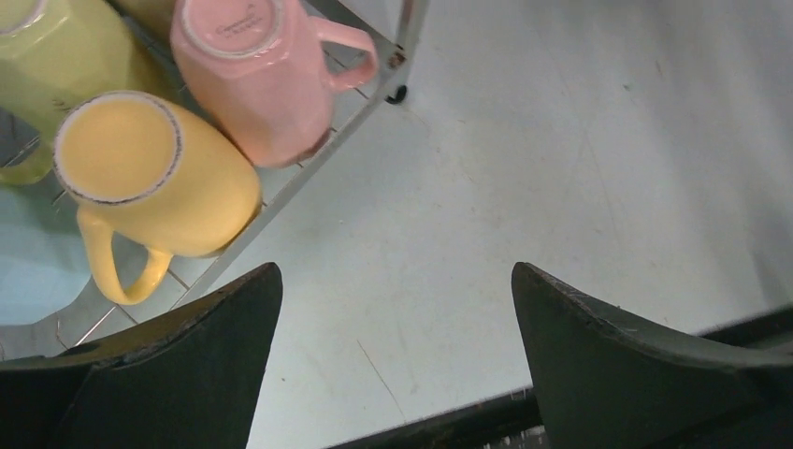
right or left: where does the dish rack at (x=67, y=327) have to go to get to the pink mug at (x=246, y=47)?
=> right
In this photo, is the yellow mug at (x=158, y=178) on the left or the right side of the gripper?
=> left
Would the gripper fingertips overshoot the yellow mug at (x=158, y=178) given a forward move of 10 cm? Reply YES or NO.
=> YES
